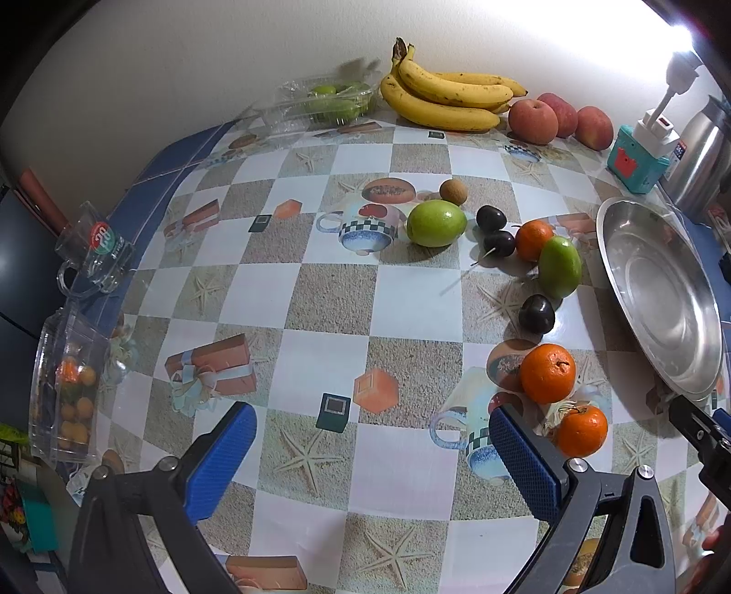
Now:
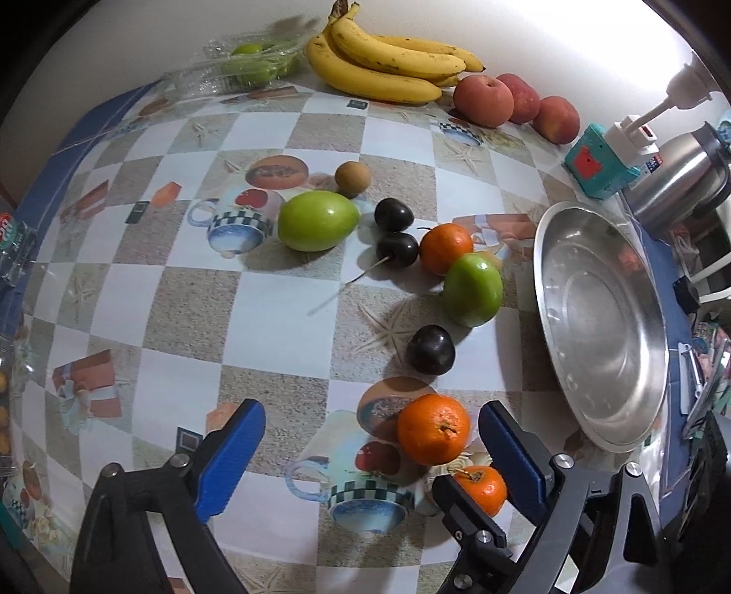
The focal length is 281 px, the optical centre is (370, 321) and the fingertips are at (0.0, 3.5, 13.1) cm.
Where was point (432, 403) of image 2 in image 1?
[547, 348]
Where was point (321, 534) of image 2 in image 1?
[458, 484]
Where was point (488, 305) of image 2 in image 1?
[573, 275]
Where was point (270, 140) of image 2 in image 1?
[374, 166]
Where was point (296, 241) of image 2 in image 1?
[425, 238]
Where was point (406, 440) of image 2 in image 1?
[530, 380]
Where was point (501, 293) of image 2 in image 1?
[579, 272]
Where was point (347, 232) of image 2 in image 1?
[461, 232]
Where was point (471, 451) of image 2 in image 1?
[574, 400]
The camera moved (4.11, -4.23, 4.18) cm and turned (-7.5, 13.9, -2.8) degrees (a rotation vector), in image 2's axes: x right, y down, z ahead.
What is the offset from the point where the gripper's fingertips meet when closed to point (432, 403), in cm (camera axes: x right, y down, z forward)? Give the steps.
In image 1: (547, 348)
Lens distortion: significant, but it mostly cancels in the depth
Without the rotation = (547, 348) rotated by (7.5, -13.9, 2.8) degrees = (462, 316)
Parallax in y = 316 - 403 = -87 px
Pixels from centre = 316 - 321 = -5 px
Depth = (focal length · move down - pixels from centre · move ahead) / parallax = (281 · (-4.23) - (-5) · 4.18) / (-87) = (-1188.63 - (-20.9)) / (-87) = -1167.73 / (-87) = 13.4 cm
Right of the camera ≈ 3.1 cm
Down from the camera ≈ 4.1 cm
From the fingertips = (right, down, depth) - fingertips = (3.1, 4.1, 13.4) - (0.0, 3.5, 13.1) = (3.1, 0.6, 0.3) cm
Between the fingers? maybe
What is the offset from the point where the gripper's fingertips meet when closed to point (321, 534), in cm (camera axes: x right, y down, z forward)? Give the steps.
In image 1: (458, 484)
Lens distortion: too large to triangulate
Estimated depth ≈ 13.1 cm
Right of the camera ≈ -2.9 cm
Down from the camera ≈ 12.7 cm
From the fingertips = (right, down, depth) - fingertips = (-2.9, 12.7, 13.1) - (0.0, 3.5, 13.1) = (-2.9, 9.2, 0.0) cm
Between the fingers? no
